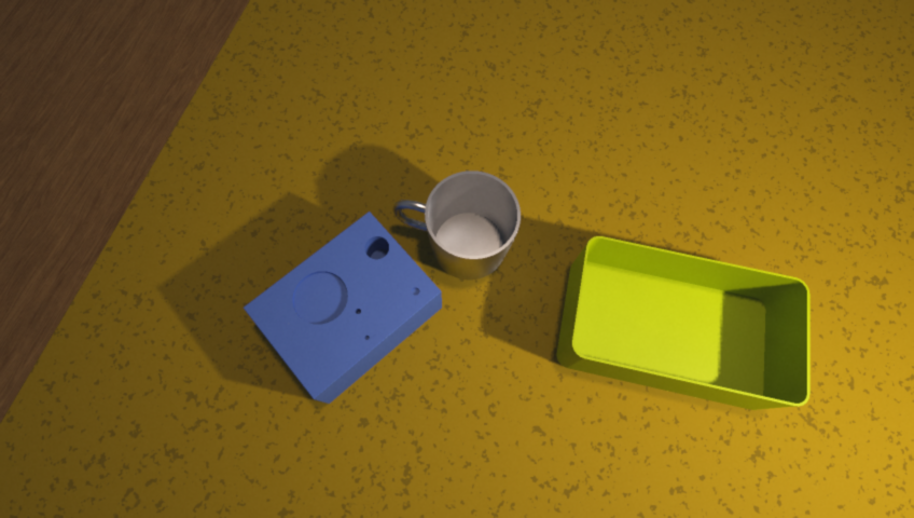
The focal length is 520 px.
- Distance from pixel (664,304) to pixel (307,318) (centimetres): 39.1 cm
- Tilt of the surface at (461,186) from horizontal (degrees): 87 degrees
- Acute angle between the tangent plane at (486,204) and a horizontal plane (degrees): 86 degrees
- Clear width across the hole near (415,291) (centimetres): 0.8 cm
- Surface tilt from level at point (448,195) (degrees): 87 degrees
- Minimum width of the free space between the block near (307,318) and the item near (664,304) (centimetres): 13.5 cm
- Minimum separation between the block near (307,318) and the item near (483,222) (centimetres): 2.2 cm
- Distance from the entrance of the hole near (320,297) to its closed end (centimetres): 0.5 cm
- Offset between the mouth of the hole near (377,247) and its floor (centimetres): 3.9 cm
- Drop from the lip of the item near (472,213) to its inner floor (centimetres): 8.8 cm
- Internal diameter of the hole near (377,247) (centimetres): 2.5 cm
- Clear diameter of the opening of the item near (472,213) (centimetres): 9.1 cm
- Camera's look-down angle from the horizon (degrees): 71 degrees
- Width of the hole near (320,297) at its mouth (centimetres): 5.4 cm
